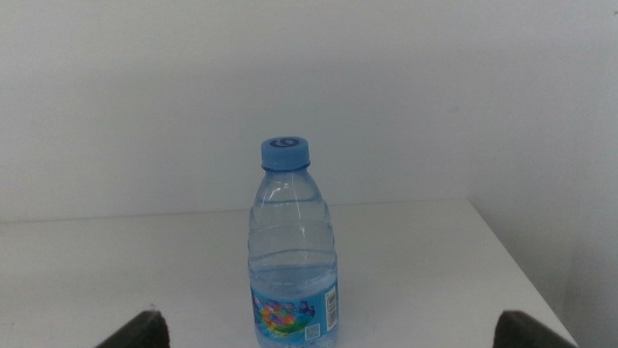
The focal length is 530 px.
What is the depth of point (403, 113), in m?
0.62
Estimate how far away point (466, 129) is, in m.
0.63
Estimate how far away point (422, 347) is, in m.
0.42
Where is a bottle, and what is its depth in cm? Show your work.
Location: (291, 232)
Endpoints: (248, 250), (333, 247)
Size in the image = sqrt((333 - 248)^2 + (250 - 247)^2) = 85 px
True size: about 6.0 cm
Distance from the camera = focal length * true size / size in the image = 530 * 6.0 / 85 = 37.4 cm
